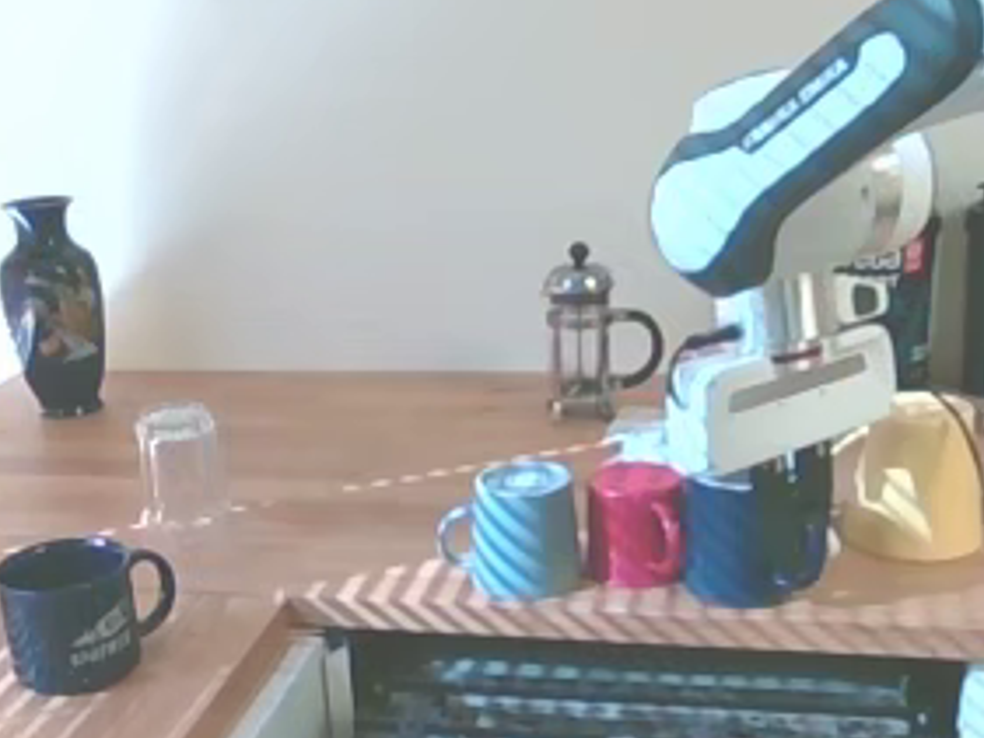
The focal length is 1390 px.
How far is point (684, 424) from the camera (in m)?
0.943
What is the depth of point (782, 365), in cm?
95.6
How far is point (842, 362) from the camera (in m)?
0.995
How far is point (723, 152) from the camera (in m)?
0.796
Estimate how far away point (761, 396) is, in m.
0.960
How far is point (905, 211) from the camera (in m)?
0.844
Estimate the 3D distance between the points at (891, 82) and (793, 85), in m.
0.063
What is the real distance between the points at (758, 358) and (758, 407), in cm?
3.3
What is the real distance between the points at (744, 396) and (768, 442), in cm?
3.8
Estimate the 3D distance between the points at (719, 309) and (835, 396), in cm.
11.1
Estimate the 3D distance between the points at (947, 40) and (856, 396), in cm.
37.3
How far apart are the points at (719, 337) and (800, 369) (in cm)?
7.1
